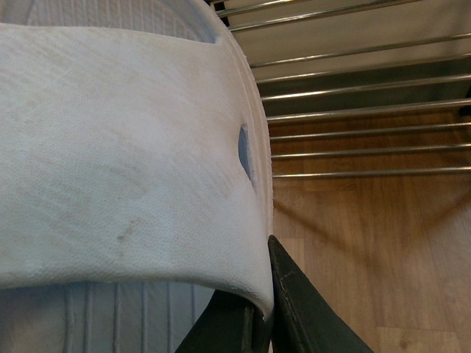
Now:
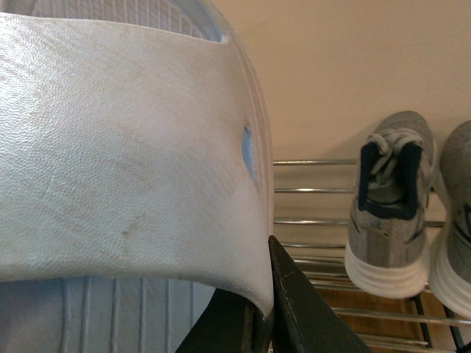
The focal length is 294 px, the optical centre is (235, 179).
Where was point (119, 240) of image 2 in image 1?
moved
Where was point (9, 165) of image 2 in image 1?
moved
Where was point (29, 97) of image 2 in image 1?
moved
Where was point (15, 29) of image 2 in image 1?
moved
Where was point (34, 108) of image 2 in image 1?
moved
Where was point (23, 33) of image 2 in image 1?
moved
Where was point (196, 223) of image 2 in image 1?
moved
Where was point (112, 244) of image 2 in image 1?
moved
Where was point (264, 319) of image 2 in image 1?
on the gripper
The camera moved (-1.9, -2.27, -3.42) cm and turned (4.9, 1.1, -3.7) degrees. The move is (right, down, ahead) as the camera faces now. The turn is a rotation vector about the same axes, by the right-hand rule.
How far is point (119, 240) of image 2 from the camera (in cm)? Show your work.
In image 1: it moved, so can't triangulate
Depth: about 5.6 cm
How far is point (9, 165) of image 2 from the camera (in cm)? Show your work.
In image 1: it moved, so can't triangulate
Depth: about 5.6 cm
